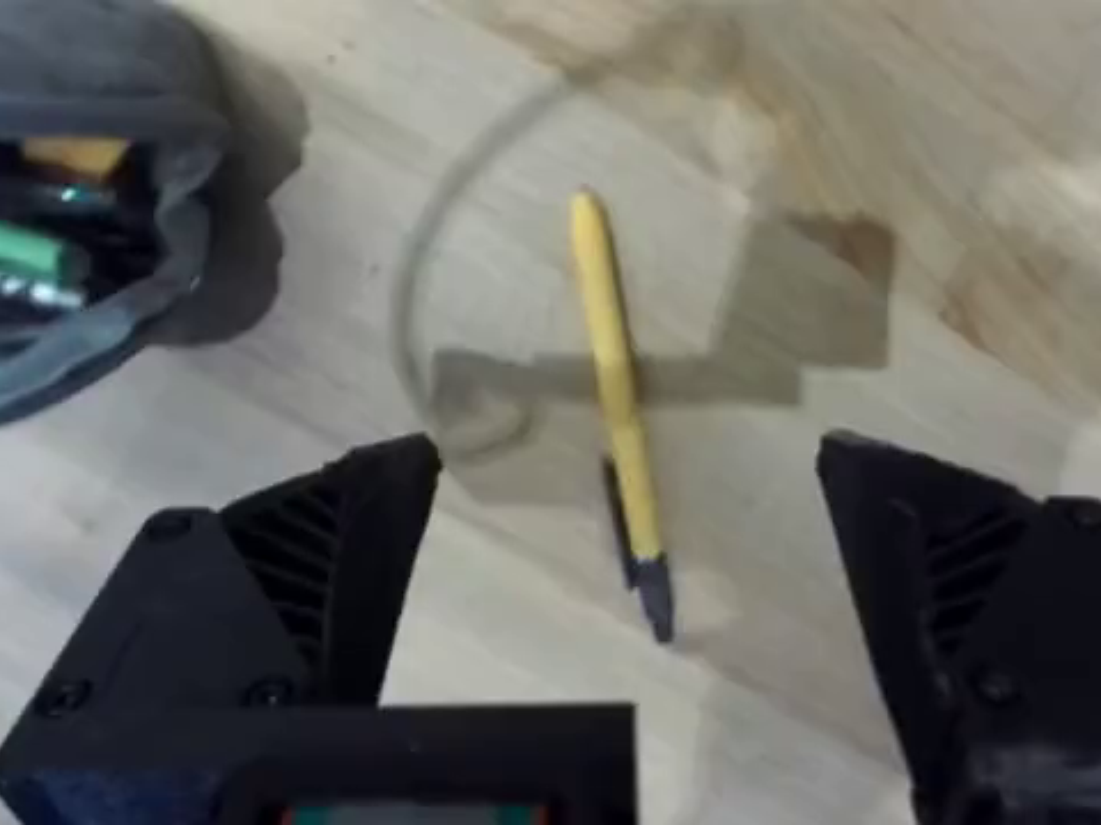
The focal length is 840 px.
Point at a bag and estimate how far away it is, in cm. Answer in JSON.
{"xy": [8, 69], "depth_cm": 18.6}
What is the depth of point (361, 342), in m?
0.259
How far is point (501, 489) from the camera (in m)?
0.272
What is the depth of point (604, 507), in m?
0.270
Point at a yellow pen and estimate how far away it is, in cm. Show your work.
Location: (629, 480)
Edges: (583, 191), (657, 639)
Span in pixels = sqrt((657 - 583)**2 + (639 - 191)**2) = 454 px
Actual span ~ 14.6 cm
Distance = focal length * actual span / span in pixels = 840 * 14.6 / 454 = 27.0 cm
